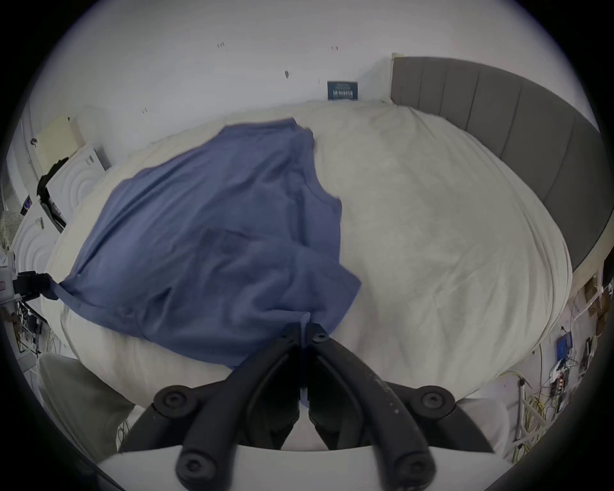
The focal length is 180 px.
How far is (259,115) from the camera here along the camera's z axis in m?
0.603

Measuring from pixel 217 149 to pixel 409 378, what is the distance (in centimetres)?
49.7

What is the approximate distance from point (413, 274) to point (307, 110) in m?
0.667

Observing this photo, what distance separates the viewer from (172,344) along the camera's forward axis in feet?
0.411

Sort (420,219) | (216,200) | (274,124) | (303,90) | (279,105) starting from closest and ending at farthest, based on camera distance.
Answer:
1. (420,219)
2. (216,200)
3. (274,124)
4. (303,90)
5. (279,105)

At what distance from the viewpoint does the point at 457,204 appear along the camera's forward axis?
203 mm

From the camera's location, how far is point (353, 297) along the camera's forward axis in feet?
0.494

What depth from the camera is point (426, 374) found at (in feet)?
0.341

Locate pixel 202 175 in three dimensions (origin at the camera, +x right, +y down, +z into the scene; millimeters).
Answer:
(-196, -132, 287)

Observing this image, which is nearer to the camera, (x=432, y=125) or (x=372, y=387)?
(x=372, y=387)

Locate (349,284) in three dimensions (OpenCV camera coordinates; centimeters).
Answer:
(3.8, 3.4, 15.7)

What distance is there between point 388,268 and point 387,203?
97 mm

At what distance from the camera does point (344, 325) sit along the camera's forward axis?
0.141 metres

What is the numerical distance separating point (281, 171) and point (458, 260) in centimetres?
27.3

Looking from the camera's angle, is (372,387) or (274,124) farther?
(274,124)

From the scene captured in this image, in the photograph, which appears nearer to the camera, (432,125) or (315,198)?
(315,198)

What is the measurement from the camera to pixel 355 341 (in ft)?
0.436

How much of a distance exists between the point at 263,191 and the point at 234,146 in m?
0.197

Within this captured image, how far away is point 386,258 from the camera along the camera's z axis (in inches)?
6.84

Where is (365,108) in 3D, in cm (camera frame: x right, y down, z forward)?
(22.0, -52.4, 53.8)

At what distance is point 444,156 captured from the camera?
27.8cm

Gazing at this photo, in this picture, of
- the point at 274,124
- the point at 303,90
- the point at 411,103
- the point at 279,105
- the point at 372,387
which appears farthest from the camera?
the point at 279,105

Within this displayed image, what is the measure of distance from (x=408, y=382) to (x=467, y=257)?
15.0 centimetres
